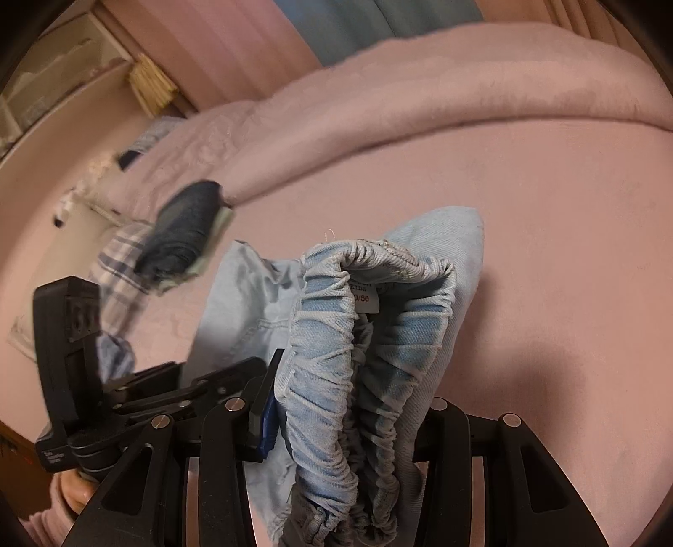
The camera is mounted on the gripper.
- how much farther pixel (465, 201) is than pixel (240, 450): 0.138 m.
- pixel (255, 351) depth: 0.195 m.
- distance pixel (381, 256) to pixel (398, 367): 0.034 m.
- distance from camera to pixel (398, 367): 0.076 m.
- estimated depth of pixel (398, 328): 0.081 m.
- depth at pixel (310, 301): 0.070 m.
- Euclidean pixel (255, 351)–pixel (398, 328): 0.147 m.
